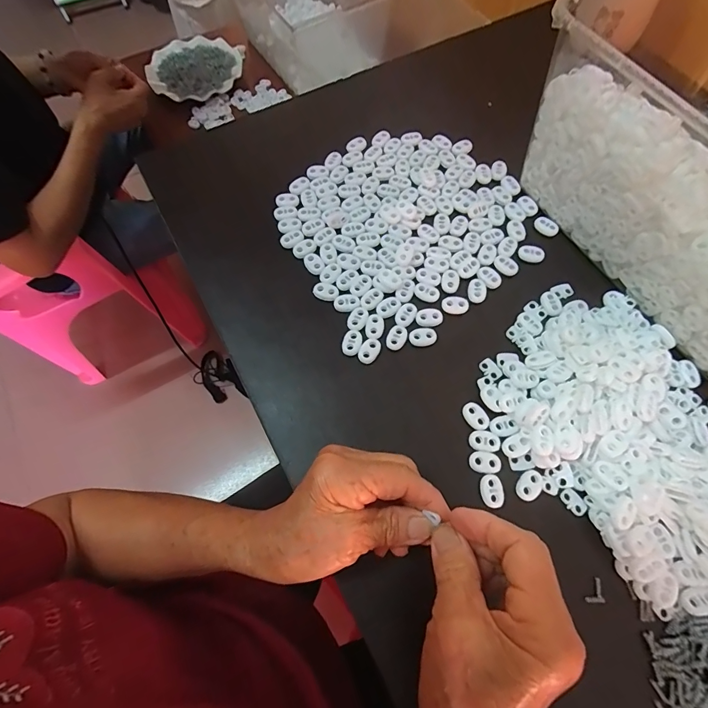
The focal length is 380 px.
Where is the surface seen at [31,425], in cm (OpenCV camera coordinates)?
(-125.4, 27.7, 149.5)

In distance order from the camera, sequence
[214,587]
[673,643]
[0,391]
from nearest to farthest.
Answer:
[673,643] < [214,587] < [0,391]

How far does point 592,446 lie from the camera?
271 mm

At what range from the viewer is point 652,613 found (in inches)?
9.74

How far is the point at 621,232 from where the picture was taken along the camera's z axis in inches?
11.98

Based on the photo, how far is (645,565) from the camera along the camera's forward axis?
0.805 feet

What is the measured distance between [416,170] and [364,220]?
0.08 metres

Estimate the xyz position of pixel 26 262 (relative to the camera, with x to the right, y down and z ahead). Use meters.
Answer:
(-0.537, -0.150, 0.630)

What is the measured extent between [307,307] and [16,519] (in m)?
0.26

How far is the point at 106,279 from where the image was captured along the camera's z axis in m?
0.83

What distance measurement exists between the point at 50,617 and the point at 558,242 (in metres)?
0.46

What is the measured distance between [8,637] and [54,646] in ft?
0.08

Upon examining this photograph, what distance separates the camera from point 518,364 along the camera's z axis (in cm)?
30.5

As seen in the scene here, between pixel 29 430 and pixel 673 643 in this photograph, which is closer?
pixel 673 643

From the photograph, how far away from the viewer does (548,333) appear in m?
0.31

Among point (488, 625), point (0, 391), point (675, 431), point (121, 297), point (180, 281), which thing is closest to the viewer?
point (488, 625)

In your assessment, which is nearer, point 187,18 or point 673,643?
point 673,643

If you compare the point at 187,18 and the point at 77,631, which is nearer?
the point at 77,631

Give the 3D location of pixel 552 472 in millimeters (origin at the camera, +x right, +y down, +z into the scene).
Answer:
(145, 86, 280)

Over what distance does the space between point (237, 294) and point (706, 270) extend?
35.7 centimetres

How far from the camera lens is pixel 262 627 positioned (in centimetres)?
31.4

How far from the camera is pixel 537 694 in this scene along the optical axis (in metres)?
0.16

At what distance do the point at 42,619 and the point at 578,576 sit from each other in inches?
12.72
